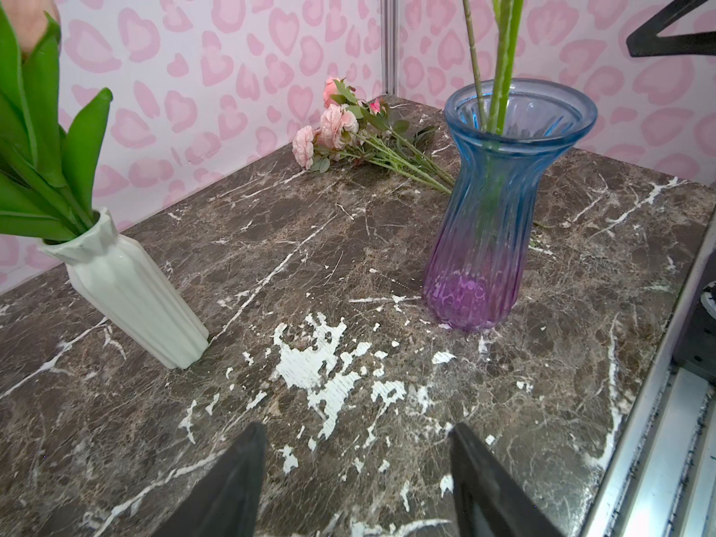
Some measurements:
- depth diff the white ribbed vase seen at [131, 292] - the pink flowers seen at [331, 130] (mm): -281
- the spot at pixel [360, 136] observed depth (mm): 574
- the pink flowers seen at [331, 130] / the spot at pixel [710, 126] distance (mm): 625
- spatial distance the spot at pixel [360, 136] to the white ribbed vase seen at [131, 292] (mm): 451
